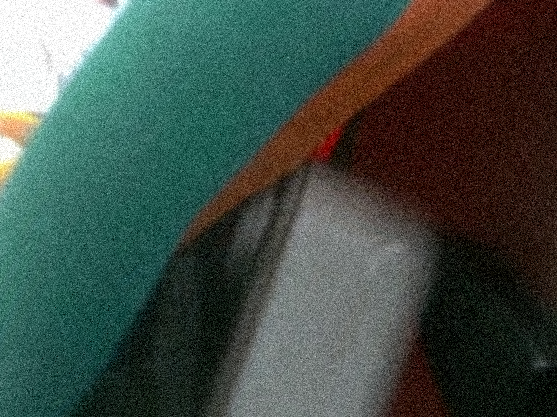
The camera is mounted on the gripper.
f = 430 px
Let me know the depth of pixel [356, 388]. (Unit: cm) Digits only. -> 7.0
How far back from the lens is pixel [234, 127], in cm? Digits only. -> 5.4
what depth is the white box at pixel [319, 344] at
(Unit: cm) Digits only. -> 6.7
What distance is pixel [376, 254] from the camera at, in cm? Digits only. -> 6.7
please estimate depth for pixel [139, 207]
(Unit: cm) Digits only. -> 5.3
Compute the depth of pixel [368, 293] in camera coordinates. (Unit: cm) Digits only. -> 6.7
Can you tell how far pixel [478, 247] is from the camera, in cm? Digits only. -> 7.3
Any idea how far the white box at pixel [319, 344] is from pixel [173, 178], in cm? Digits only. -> 3.4
